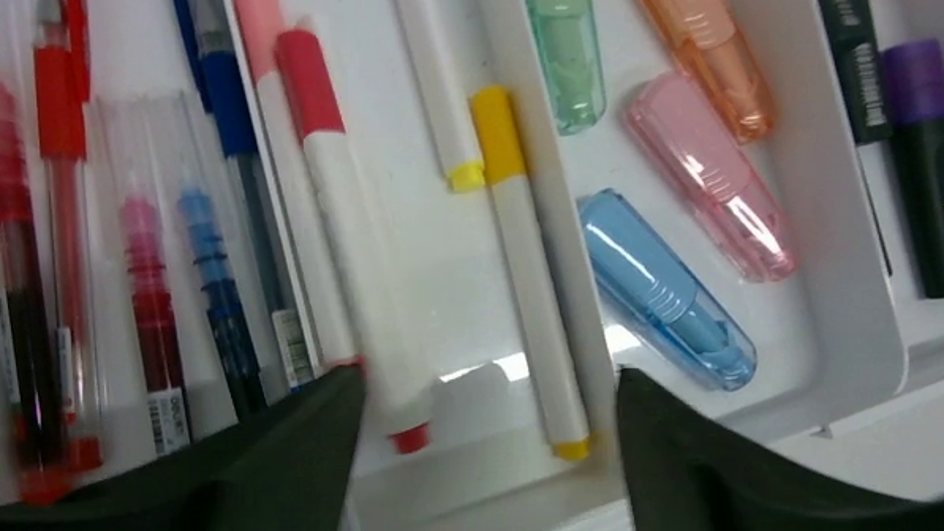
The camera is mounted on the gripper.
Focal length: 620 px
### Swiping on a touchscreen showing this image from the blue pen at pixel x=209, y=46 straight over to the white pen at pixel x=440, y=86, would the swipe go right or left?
right

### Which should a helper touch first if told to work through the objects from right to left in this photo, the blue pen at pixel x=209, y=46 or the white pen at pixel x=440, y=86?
the white pen

